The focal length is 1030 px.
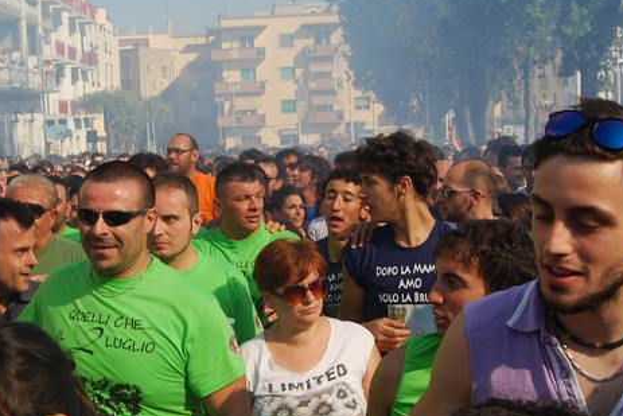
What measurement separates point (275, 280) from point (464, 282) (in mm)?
1025

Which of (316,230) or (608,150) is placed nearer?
(608,150)

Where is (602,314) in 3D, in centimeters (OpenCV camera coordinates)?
(68, 25, 250)

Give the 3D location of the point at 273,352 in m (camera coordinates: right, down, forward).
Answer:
(-0.16, 0.61, 4.38)

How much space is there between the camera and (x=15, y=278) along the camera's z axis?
16.7ft

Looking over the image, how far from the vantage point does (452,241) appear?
3.62m

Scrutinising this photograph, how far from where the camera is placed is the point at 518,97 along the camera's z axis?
156 feet

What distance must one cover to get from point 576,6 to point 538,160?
88.7 feet

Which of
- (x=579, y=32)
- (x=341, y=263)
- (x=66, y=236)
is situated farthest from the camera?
(x=579, y=32)

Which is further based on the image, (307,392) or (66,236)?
(66,236)

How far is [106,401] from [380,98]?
4521 centimetres

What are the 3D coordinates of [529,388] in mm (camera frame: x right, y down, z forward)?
(505, 420, 2483)

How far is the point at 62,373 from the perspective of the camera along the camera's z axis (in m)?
2.49

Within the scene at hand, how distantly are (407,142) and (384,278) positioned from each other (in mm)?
707

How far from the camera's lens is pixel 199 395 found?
363 cm

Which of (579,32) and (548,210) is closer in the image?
(548,210)

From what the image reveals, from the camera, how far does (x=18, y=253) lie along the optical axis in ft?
16.6

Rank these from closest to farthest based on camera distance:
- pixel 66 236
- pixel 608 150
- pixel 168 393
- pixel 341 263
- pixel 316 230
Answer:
pixel 608 150 < pixel 168 393 < pixel 341 263 < pixel 66 236 < pixel 316 230

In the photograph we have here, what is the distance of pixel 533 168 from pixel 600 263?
315mm

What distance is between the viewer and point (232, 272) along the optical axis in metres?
5.36

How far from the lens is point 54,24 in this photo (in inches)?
2401

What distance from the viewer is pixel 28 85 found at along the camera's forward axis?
47.7 metres

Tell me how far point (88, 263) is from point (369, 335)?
1.25m
